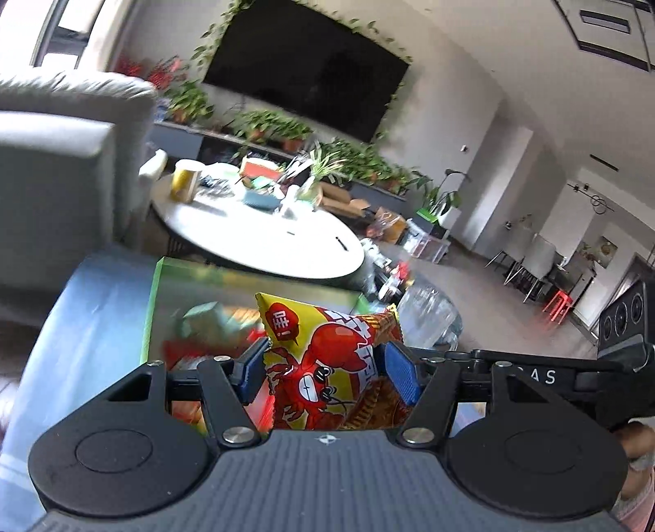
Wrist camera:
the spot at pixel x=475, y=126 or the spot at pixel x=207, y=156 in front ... the spot at pixel x=207, y=156
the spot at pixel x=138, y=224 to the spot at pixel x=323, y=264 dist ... 51 centimeters
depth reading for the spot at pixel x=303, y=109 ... 226 centimeters
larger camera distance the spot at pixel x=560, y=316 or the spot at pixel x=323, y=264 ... the spot at pixel x=560, y=316
